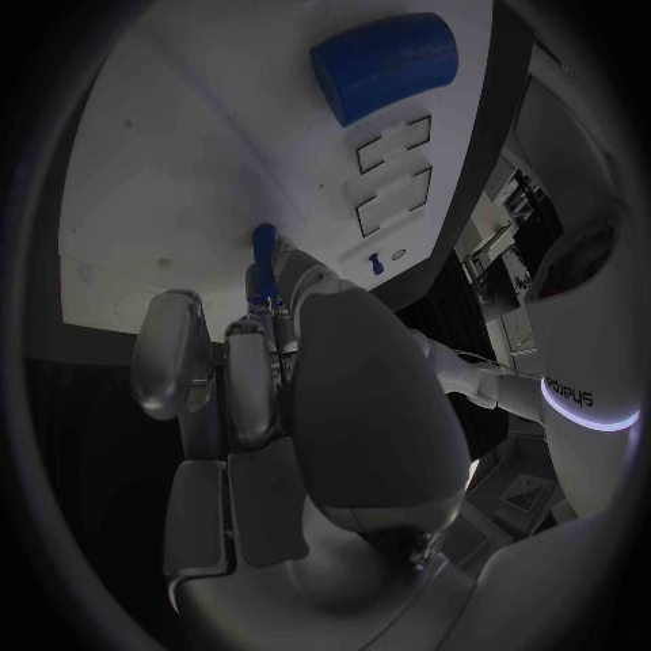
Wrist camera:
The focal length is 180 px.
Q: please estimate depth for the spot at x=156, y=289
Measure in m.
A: It's about 0.121 meters away.
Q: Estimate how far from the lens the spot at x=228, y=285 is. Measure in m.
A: Its depth is about 0.157 meters.
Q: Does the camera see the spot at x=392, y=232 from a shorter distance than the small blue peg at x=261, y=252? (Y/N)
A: N
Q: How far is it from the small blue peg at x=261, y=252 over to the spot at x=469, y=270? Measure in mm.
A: ~1712 millimeters
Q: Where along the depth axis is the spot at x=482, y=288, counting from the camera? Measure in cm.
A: 120.6 centimeters, roughly.
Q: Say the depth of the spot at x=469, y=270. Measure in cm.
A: 119.8 centimeters or so.
